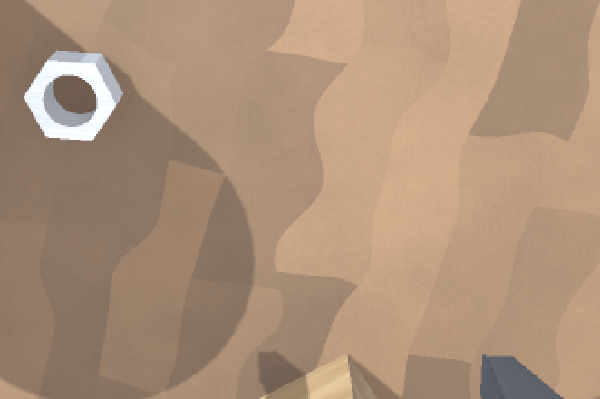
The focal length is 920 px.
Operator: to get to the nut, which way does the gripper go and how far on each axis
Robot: 1.8 inches left, 1.0 inches up, 2.9 inches forward
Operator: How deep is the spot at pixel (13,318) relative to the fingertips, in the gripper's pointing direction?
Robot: 3.2 inches
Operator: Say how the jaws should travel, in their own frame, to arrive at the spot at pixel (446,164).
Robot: 2.0 inches right, 0.4 inches up, 3.1 inches forward
